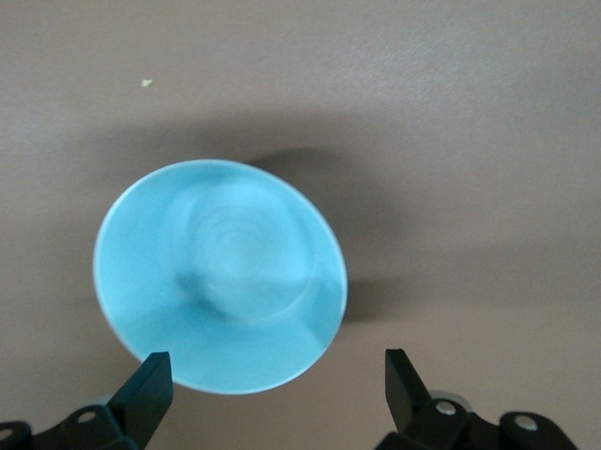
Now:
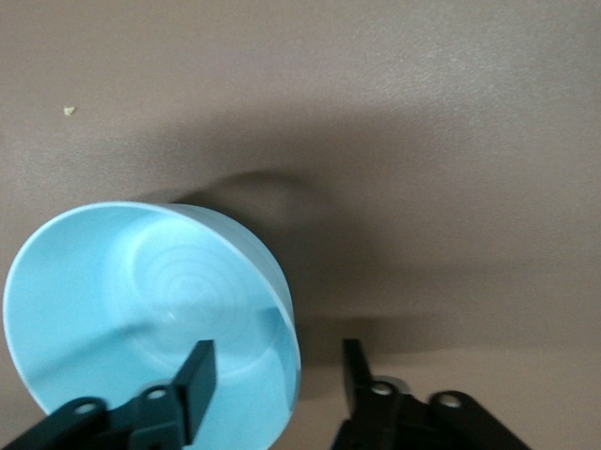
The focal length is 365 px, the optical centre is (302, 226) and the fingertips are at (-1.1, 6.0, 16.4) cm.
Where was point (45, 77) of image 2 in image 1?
[129, 52]
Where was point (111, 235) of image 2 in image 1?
[175, 194]
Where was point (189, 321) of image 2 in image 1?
[232, 271]
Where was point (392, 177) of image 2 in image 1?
[415, 161]
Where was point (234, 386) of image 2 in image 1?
[268, 328]
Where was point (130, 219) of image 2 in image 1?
[196, 180]
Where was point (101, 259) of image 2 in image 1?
[163, 213]
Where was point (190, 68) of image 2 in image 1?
[259, 59]
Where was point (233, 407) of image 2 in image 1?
[269, 344]
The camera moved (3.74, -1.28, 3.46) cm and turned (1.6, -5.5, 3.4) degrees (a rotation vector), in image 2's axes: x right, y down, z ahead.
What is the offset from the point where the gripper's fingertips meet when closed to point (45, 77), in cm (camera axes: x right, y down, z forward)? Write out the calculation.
Same point in image 1: (129, 52)
Lens distortion: small
Without the rotation = (129, 52) rotated by (-1.6, 5.5, -3.4) degrees = (163, 80)
Parallax in x = 163 - 45 = 118 px
Pixels from centre = 163 - 302 = -139 px
Depth = (focal length × move right - pixels from centre × move ahead) / parallax = (365 × 3.74 - (-139) × 3.46) / 118 = (1365.1 - (-480.94)) / 118 = 1846.04 / 118 = 15.6 cm
Right of the camera ≈ -11.1 cm
Down from the camera ≈ -6.5 cm
Offset = (right, down, depth) - fingertips = (-11.1, -6.5, 15.6) - (-1.1, 6.0, 16.4) = (-10.0, -12.5, -0.8) cm
Between the fingers? no
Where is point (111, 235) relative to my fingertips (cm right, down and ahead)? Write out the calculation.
Same point in image 1: (175, 194)
Lens distortion: small
Without the rotation = (175, 194) rotated by (-1.6, 5.5, -3.4) degrees = (212, 211)
Parallax in x = 212 - 111 = 101 px
Pixels from centre = 212 - 302 = -90 px
Depth = (focal length × move right - pixels from centre × move ahead) / parallax = (365 × 3.74 - (-90) × 3.46) / 101 = (1365.1 - (-311.4)) / 101 = 1676.5 / 101 = 16.6 cm
Right of the camera = (x - centre x) × depth / focal length = (111 - 302) × 16.6 / 365 = -8.7 cm
Down from the camera = (y - centre y) × depth / focal length = (235 - 226) × 16.6 / 365 = 0.4 cm
Offset = (right, down, depth) - fingertips = (-8.7, 0.4, 16.6) - (-1.1, 6.0, 16.4) = (-7.6, -5.6, 0.2) cm
Between the fingers? no
